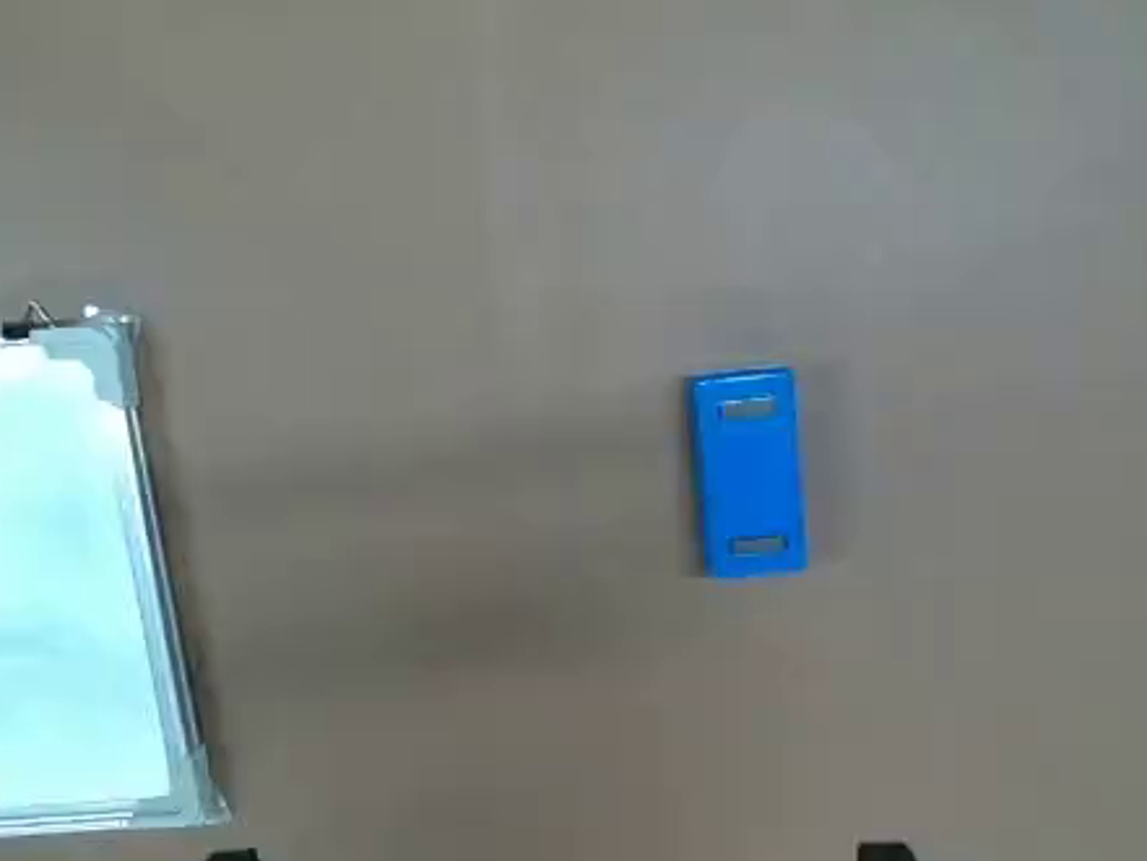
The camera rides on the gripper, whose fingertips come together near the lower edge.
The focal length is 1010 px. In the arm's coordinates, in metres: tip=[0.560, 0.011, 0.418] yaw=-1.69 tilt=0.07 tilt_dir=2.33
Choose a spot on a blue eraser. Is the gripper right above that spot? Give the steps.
Blue eraser: pixel (745, 435)
Spot straight below the gripper: (645, 472)
Error right in the image ≈ 0.052 m
Error up in the image ≈ 0.023 m
Image right, in the arm's axes = (cos(yaw), sin(yaw)) = (cos(-1.69), sin(-1.69)) = (-0.119, -0.993)
Image up, in the arm's axes = (-sin(yaw), cos(yaw)) = (0.993, -0.119)
Move = error right · image right + error up · image up = 0.052 · (-0.119, -0.993) + 0.023 · (0.993, -0.119) = (0.017, -0.054) m
Goal = tip + move = (0.560, 0.011) + (0.017, -0.054) = (0.577, -0.043) m
Distance to move = √(0.017² + (-0.054)²) = 0.057 m
Lined up (within 0.02 m)? 0.057 ≥ 0.02, so no
